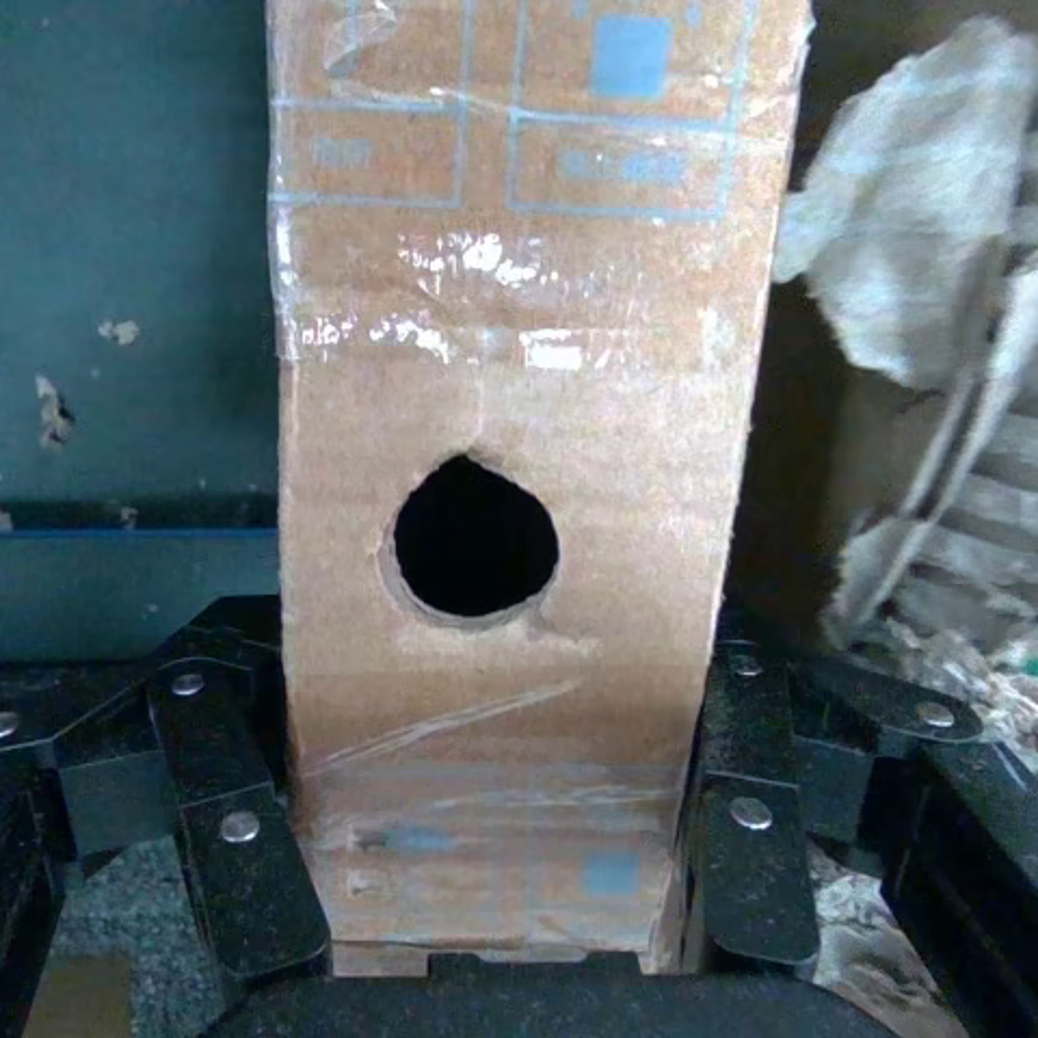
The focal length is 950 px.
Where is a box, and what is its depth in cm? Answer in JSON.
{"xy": [526, 174], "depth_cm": 9.0}
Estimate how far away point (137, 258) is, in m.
0.25
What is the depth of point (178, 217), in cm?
25.1
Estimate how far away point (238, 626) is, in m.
0.13
